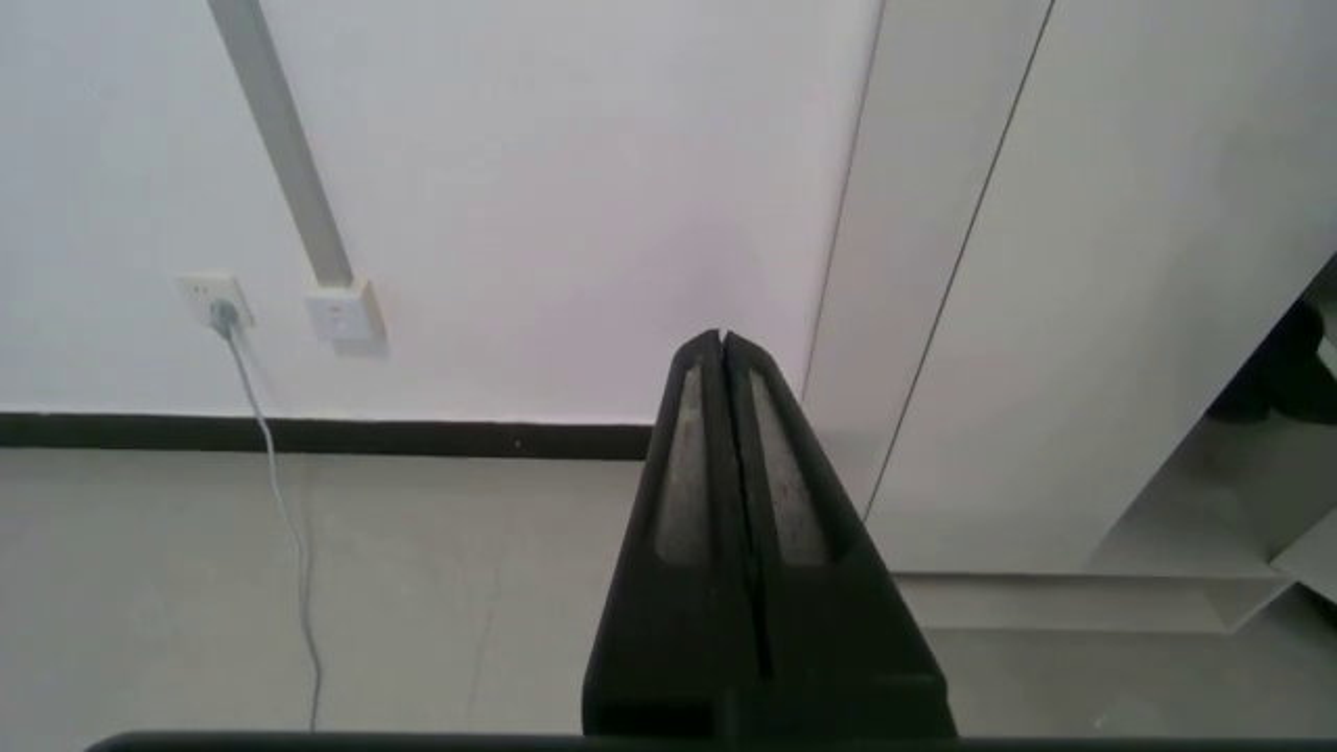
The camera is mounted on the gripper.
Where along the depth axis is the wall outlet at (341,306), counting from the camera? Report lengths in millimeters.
654 mm
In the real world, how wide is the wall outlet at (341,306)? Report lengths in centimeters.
6.4 cm
